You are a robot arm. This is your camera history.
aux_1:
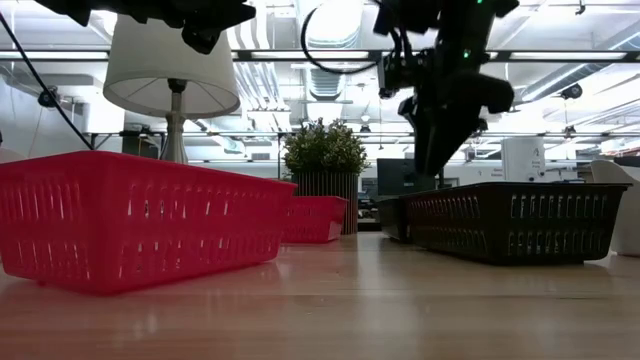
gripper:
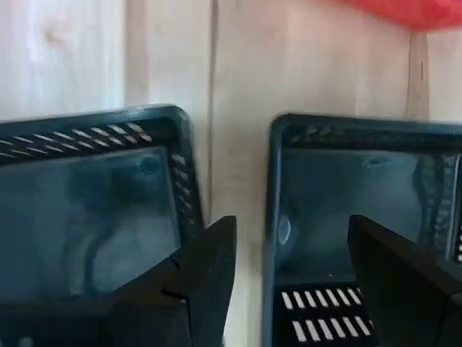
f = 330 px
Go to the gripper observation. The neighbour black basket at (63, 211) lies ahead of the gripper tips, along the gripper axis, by 5.4 cm.
